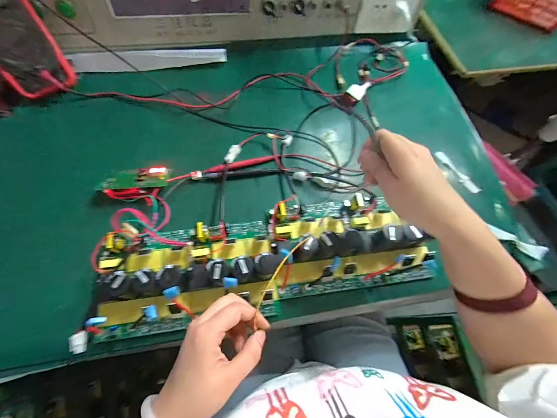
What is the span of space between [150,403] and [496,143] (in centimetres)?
151.4

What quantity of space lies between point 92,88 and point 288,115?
15.82 inches

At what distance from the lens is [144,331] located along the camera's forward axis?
1.138 feet

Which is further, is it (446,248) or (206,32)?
(206,32)

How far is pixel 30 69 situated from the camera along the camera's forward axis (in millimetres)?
432

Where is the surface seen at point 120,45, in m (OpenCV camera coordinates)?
(-0.309, -0.319, 0.485)

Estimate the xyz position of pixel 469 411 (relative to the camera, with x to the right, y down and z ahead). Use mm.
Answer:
(164, 174, 238)

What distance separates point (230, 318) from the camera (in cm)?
27.2

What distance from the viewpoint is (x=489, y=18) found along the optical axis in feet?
2.401

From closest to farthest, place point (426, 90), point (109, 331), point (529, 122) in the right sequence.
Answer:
point (109, 331), point (426, 90), point (529, 122)

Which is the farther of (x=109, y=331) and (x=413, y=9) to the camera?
(x=413, y=9)

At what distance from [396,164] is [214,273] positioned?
249mm

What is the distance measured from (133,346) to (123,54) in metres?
0.524

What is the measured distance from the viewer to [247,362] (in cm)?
26.9

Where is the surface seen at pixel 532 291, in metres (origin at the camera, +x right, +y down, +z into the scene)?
(0.254, 0.082, 0.275)

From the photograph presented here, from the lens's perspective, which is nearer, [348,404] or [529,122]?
[348,404]

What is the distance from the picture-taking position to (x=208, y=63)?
544 mm

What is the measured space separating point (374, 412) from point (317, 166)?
337mm

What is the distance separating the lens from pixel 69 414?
0.482m

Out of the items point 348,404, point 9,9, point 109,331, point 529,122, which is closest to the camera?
point 348,404

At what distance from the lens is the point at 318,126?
524 mm

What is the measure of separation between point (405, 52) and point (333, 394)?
0.679 meters

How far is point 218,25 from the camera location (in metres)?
0.501
